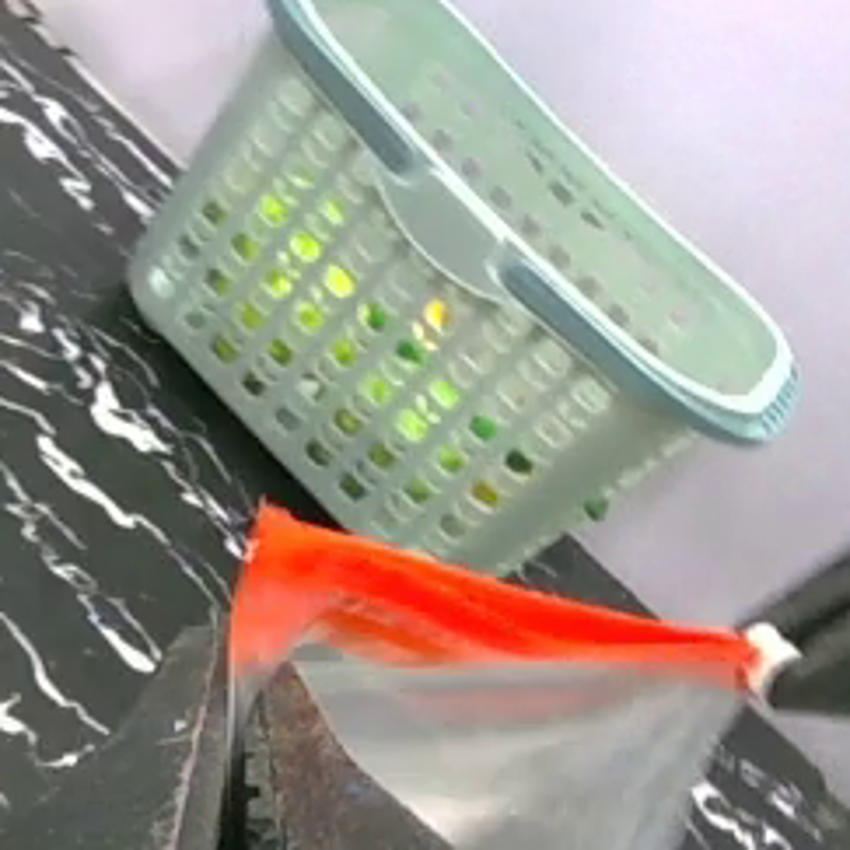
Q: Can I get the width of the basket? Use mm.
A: Approx. 235 millimeters.
